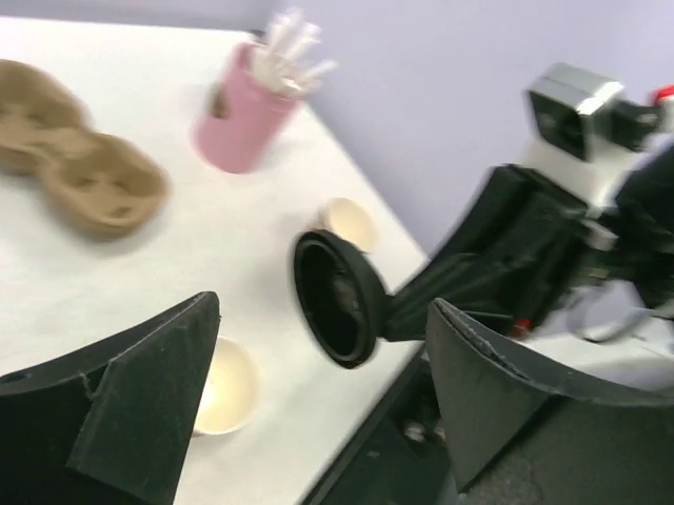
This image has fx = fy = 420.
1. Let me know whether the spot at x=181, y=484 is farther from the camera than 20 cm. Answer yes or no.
Yes
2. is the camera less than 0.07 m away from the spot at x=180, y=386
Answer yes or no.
No
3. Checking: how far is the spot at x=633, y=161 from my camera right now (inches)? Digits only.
8.6
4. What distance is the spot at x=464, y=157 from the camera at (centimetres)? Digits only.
78.5
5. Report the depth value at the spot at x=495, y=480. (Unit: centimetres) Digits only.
8.4
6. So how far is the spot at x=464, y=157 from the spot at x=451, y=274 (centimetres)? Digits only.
60.2
